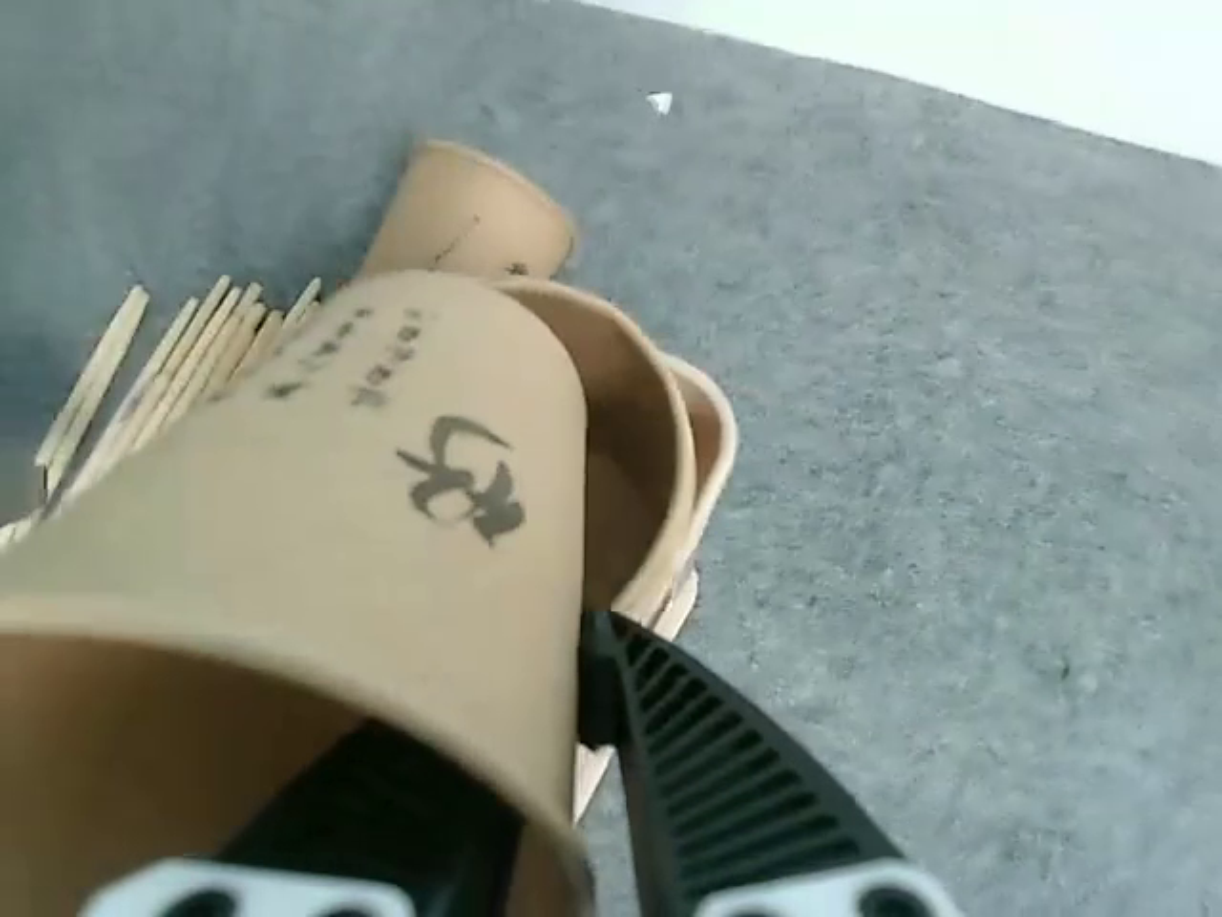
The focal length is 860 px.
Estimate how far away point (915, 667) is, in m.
0.315
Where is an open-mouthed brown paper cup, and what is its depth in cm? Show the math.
Position in the image: (464, 214)
Endpoints: (390, 207), (564, 212)
Apparent size = sqrt((564 - 390)^2 + (212 - 207)^2) = 174 px
Actual size ≈ 6.2 cm
Depth = focal length * actual size / apparent size = 860 * 6.2 / 174 = 30.6 cm
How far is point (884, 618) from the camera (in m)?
0.321
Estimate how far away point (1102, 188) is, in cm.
37.7
